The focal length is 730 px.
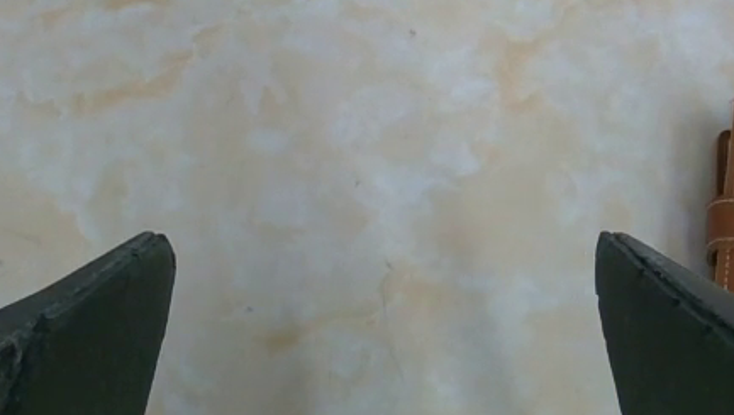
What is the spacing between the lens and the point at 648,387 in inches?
4.75

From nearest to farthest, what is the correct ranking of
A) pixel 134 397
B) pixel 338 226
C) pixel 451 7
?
1. pixel 134 397
2. pixel 338 226
3. pixel 451 7

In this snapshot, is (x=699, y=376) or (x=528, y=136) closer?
(x=699, y=376)

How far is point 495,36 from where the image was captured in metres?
0.331

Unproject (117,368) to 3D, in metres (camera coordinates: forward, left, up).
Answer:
(0.122, 0.041, -0.026)

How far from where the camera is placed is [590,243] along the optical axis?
11.68 inches

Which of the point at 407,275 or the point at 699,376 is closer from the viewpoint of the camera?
the point at 699,376

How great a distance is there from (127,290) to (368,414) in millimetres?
168

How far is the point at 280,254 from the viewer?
299 millimetres

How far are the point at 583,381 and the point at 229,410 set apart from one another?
13.3 cm

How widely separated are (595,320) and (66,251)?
0.700 feet

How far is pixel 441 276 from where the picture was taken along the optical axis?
0.294 metres

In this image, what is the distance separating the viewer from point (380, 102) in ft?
1.054

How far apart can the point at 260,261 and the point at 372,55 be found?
0.106 metres

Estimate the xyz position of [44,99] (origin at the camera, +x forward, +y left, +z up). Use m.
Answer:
(0.327, 0.144, 0.049)

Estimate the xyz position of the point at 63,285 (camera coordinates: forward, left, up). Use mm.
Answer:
(116, 47, -12)

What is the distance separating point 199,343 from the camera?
288 millimetres

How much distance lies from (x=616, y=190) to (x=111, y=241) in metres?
0.210

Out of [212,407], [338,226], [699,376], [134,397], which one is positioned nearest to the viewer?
[699,376]

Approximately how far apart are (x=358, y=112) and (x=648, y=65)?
0.436ft

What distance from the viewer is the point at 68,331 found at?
4.06 inches

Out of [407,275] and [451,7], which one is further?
[451,7]

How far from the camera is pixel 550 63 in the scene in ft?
1.069
